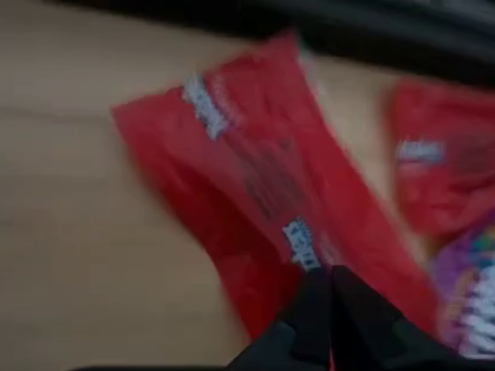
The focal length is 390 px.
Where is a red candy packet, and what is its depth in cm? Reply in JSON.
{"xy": [238, 154], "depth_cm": 11.3}
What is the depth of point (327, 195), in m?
0.119
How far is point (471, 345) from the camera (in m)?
0.124
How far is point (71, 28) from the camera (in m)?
0.109
